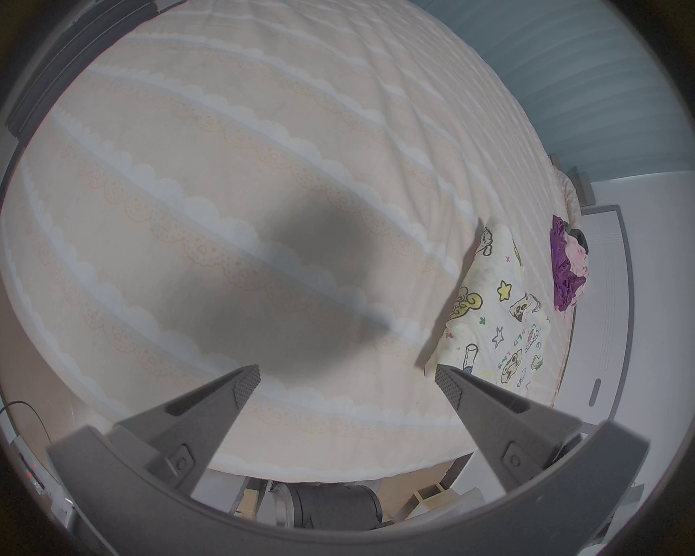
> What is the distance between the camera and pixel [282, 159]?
Approximately 112 millimeters
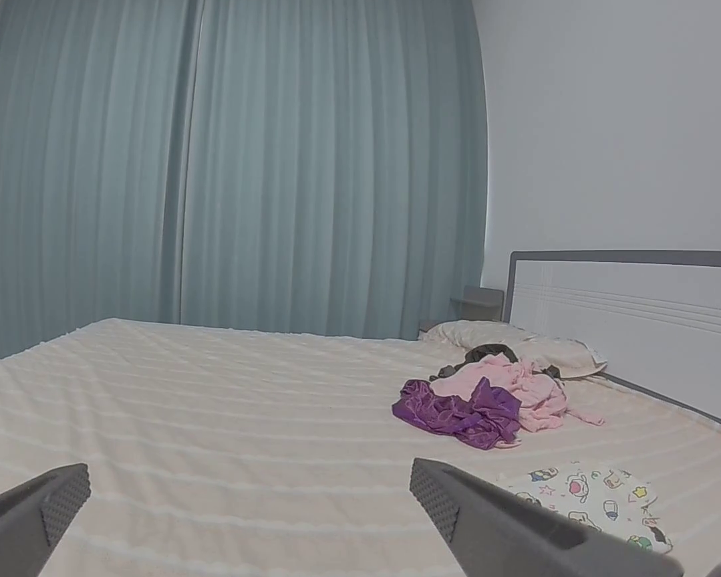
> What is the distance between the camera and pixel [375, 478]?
Approximately 501 millimeters
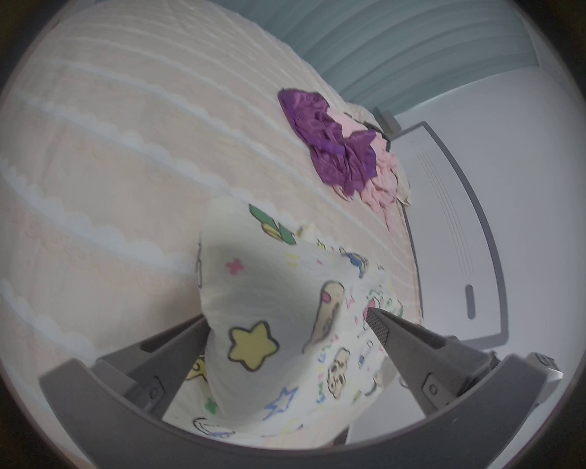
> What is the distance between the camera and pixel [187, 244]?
Approximately 106 millimeters
